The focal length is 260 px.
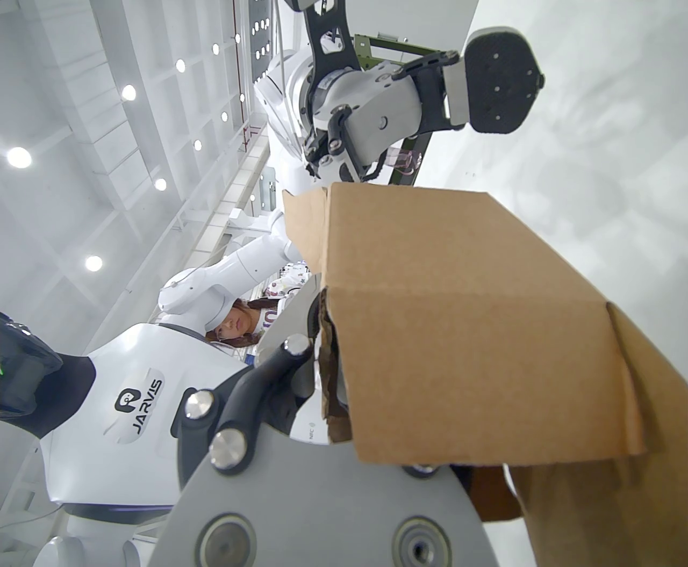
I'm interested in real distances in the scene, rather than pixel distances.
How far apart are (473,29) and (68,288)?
5.368 m

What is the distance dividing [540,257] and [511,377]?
0.044 metres

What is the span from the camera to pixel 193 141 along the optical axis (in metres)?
5.456

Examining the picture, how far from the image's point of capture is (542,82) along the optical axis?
0.128 metres

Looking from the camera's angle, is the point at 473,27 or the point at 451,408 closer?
the point at 451,408

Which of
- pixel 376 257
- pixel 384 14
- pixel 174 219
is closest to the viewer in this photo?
pixel 376 257

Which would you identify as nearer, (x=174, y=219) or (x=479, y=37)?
(x=479, y=37)

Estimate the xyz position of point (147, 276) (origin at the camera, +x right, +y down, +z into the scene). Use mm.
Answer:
(-3527, 182, 4704)

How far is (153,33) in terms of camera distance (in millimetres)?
3924

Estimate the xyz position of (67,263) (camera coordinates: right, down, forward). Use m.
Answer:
(-3.971, -0.031, 3.574)

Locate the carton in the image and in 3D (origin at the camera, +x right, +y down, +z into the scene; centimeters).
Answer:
[473,333], at (3.3, 1.6, 5.9)

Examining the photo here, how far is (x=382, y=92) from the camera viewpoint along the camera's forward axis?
166 millimetres

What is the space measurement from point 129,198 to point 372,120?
5.609 m

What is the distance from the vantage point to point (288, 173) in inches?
14.71

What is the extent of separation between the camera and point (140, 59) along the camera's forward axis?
149.73 inches

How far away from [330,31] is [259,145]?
25.395ft

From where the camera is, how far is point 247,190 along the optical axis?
257.67 inches

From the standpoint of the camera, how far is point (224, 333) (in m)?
0.951
